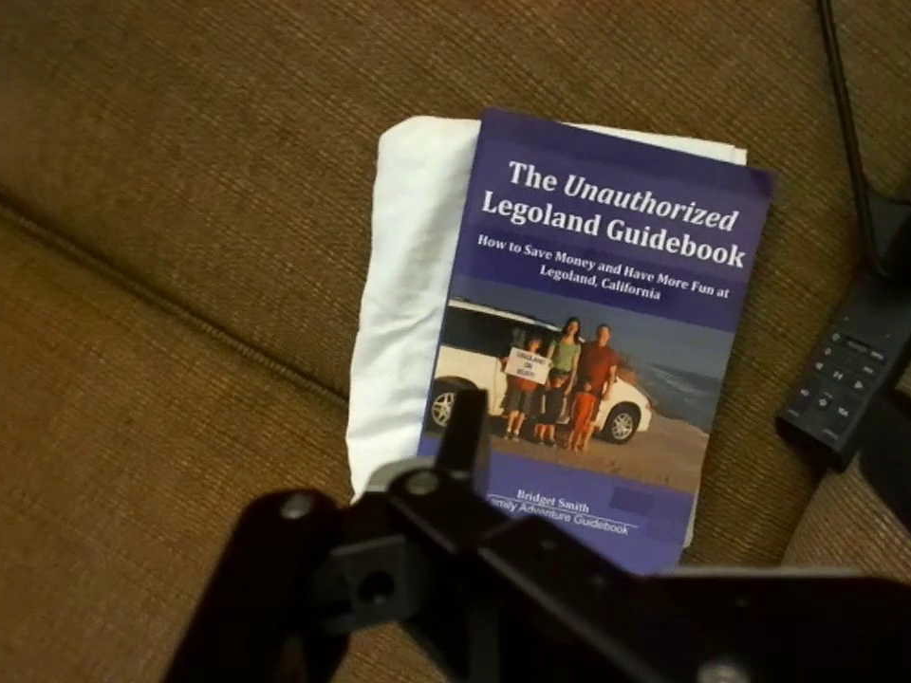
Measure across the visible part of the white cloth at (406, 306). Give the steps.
Real size ≈ 4.3 cm
Edges: (362, 298), (442, 313)
Apparent size = √((442 - 362)² + (313 - 298)²) = 81 px
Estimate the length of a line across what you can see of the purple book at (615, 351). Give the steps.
Real size ≈ 15.2 cm
Edges: (446, 312), (723, 377)
Apparent size = √((723 - 446)² + (377 - 312)²) = 285 px
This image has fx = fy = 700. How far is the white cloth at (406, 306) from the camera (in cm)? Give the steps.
Depth = focal length · real size / apparent size = 700 · 4.3 / 81 = 37.2 cm
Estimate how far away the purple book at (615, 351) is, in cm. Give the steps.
Depth = focal length · real size / apparent size = 700 · 15.2 / 285 = 37.3 cm
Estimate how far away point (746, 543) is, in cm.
41.7
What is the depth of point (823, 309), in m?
0.391
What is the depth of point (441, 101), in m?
0.377
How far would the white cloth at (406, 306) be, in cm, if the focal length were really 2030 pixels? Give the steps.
Depth = focal length · real size / apparent size = 2030 · 4.3 / 81 = 107.8 cm
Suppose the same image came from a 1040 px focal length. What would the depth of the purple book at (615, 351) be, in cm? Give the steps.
Depth = focal length · real size / apparent size = 1040 · 15.2 / 285 = 55.5 cm
